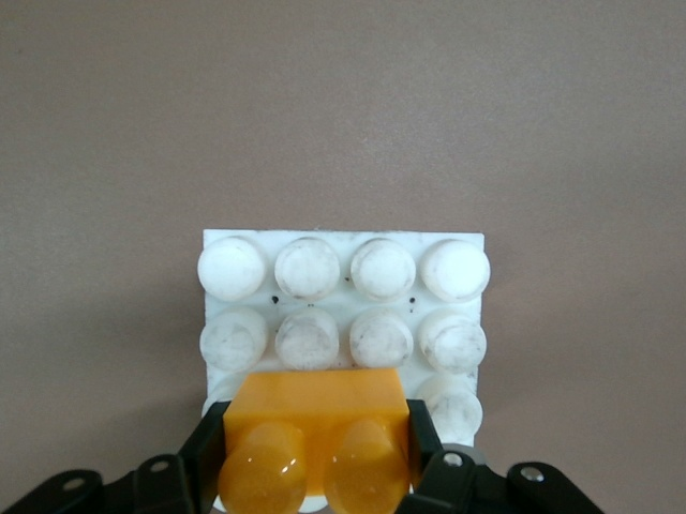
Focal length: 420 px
<question>Can you see whether the spot at (370,280) or the yellow block is farther from the camera? Reply in plain English. Don't guess: give "n/a" if it isn't shown.</question>
<answer>As for the spot at (370,280) and the yellow block, the farther away is the spot at (370,280).</answer>
<question>Can you tell how far the spot at (594,450) is from the camera? I need it in mm. Reply in plain English.</question>
<answer>The camera sees the spot at (594,450) at a depth of 206 mm.</answer>
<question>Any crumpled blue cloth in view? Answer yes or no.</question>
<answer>no</answer>
